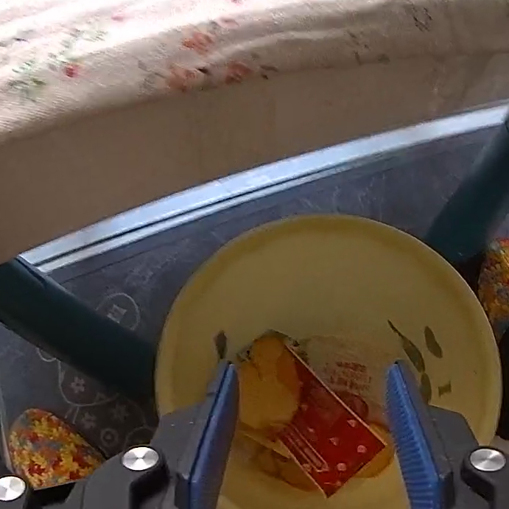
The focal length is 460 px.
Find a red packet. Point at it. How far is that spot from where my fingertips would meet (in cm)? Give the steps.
Where the fingertips would meet: pixel (307, 377), depth ≈ 13.1 cm
Red packet: pixel (330, 442), depth ≈ 36.6 cm
Forward = object depth − fingertip depth = 36.6 − 13.1 = 23.5 cm
Right of the fingertips ≈ 1.9 cm
Down from the fingertips ≈ 12.2 cm
Total distance = √(forward² + right² + down²) = √(23.5² + 1.9² + 12.2²) = 26.5 cm
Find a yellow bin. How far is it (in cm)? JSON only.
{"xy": [338, 275], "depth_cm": 35.3}
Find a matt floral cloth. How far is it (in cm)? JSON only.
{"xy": [133, 23], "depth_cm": 14.5}
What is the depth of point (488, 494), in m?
0.067
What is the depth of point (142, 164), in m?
0.176
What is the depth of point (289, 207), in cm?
60.9
